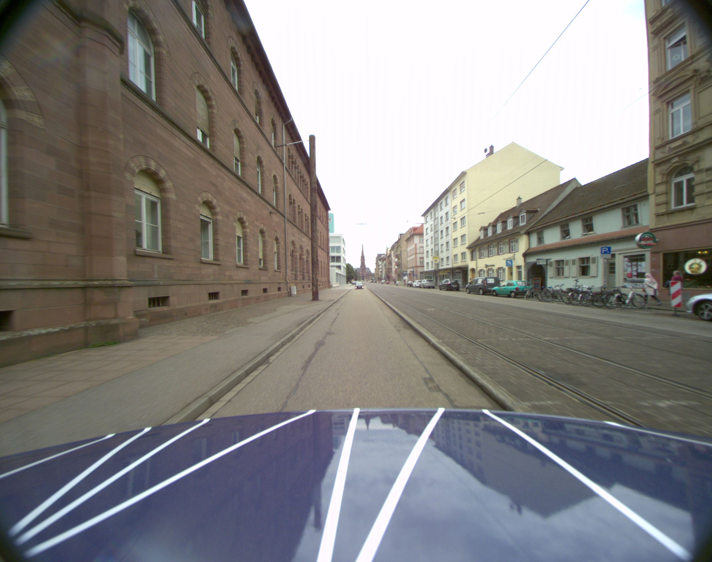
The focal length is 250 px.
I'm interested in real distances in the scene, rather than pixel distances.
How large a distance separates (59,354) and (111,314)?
1.08 meters

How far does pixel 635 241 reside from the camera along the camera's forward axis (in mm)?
15151

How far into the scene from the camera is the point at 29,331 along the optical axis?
4620 mm

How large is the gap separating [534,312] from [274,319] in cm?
1116

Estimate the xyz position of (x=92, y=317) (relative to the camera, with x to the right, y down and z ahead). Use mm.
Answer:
(-5896, 741, 5558)

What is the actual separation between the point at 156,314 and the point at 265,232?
11.1m

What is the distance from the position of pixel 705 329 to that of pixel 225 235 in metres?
18.4

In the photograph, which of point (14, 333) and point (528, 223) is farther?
point (528, 223)

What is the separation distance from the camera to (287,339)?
705 cm

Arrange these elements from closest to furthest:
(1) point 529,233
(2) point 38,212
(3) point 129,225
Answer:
(2) point 38,212
(3) point 129,225
(1) point 529,233

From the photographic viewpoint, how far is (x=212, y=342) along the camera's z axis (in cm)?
650

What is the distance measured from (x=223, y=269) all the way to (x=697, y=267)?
76.1ft

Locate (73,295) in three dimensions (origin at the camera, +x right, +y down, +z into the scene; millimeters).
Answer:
(-6041, 242, 5323)

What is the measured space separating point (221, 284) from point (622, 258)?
77.6ft

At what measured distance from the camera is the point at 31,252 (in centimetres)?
476

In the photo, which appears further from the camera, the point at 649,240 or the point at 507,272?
the point at 507,272

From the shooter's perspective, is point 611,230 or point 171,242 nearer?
point 171,242

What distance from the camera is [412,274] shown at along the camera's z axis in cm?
7989

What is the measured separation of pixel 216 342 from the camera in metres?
6.57

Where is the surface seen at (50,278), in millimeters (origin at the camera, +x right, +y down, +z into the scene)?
(-6194, -102, 5043)

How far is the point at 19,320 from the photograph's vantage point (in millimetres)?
4485

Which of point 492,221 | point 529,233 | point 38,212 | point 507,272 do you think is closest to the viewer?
point 38,212

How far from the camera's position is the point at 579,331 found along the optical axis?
7.03 metres
